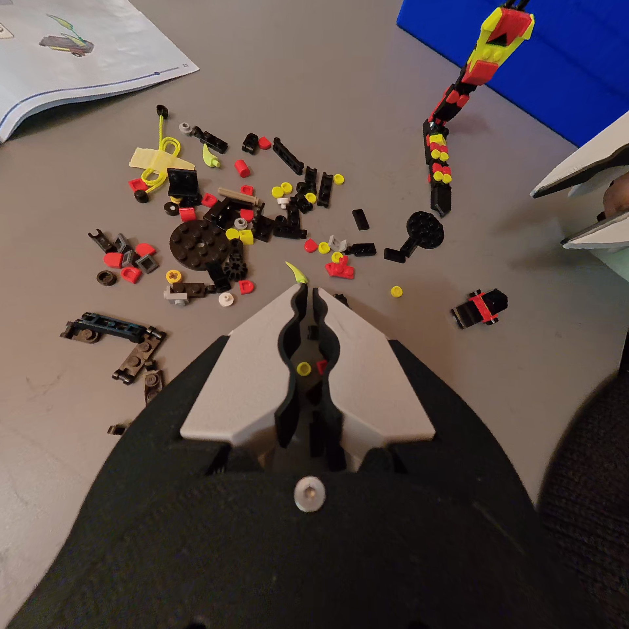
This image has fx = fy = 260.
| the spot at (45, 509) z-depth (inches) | 4.2 |
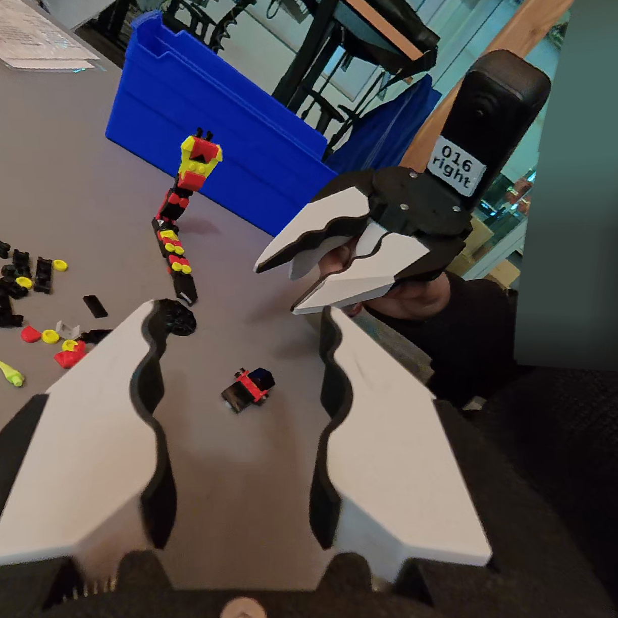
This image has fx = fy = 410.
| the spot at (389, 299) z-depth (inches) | 13.6 |
